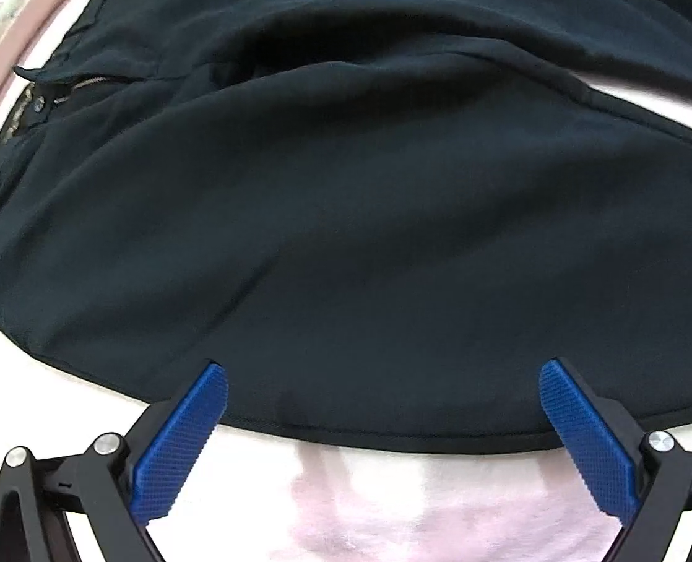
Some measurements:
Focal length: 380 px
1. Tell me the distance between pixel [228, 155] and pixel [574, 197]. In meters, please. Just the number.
0.17
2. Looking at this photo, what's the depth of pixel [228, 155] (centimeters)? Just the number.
17
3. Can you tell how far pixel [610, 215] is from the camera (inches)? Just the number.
6
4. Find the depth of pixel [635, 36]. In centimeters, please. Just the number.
17
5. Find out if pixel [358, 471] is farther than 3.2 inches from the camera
Yep
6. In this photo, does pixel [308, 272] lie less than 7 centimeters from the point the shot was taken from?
Nope
